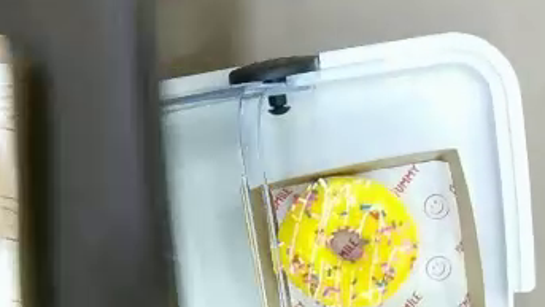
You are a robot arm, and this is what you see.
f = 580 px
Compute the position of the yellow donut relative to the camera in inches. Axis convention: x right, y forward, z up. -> (2.2, 14.7, -1.7)
